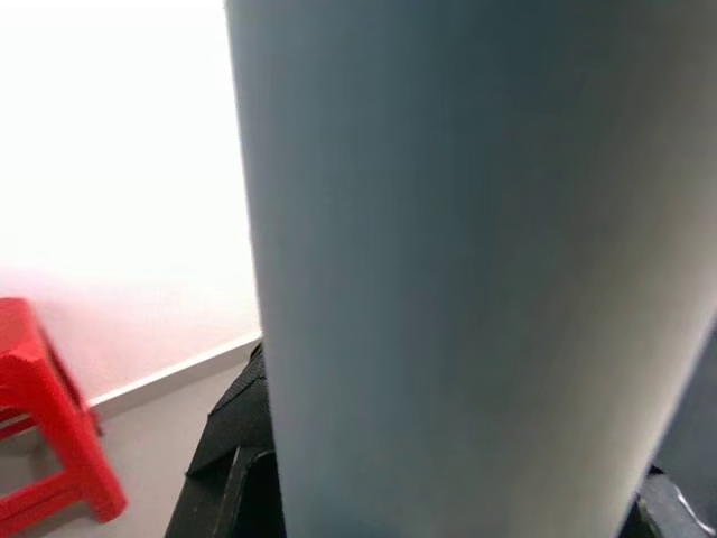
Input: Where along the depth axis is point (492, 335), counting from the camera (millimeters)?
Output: around 46 mm
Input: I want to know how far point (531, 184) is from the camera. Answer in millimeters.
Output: around 43 mm
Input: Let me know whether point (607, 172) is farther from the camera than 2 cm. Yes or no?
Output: yes
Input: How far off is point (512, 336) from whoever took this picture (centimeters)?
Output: around 4.5 cm
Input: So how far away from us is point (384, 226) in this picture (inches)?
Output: around 1.8 in
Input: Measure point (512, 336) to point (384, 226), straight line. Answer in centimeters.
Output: around 1.7 cm
